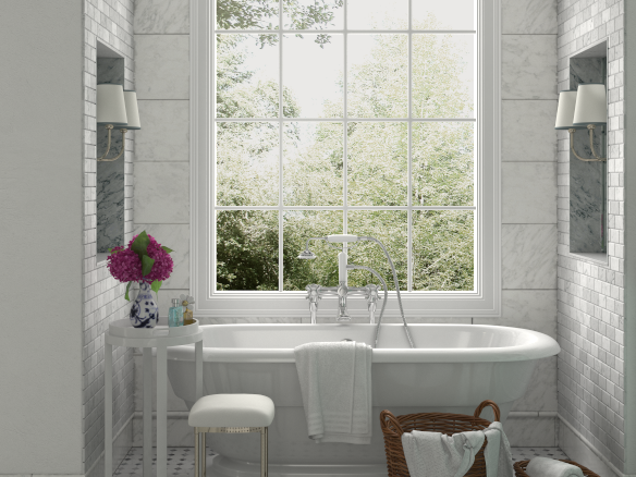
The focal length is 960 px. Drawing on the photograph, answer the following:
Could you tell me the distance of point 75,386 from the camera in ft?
14.8

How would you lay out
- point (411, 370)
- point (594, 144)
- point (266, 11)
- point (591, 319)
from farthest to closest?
point (266, 11) → point (594, 144) → point (591, 319) → point (411, 370)

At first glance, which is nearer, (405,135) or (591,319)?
(591,319)

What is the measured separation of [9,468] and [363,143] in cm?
683

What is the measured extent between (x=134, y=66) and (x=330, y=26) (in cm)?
536

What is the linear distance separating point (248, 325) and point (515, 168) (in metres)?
1.80

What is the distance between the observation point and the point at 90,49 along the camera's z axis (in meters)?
4.53

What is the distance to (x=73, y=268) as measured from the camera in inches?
176

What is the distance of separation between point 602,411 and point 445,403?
2.64 ft

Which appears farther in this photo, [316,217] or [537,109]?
[316,217]

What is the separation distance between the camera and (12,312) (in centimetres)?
448

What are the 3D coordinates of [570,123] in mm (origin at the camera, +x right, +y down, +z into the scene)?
(1342, -612, 5115)

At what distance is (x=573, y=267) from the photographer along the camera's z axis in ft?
17.5

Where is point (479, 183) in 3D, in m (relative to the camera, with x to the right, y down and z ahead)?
(0.95, -0.32, 5.65)

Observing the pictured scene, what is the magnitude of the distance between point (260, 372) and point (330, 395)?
359 mm

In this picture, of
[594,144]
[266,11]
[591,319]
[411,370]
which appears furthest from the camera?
[266,11]

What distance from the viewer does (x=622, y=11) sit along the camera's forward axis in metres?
4.42

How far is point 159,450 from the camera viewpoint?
4322 mm

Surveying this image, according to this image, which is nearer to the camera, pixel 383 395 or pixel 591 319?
pixel 383 395

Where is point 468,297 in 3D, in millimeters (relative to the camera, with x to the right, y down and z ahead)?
(885, 346, 5694)

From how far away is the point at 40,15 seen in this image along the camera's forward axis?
14.4 feet

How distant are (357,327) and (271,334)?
19.0 inches

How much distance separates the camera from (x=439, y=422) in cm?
476
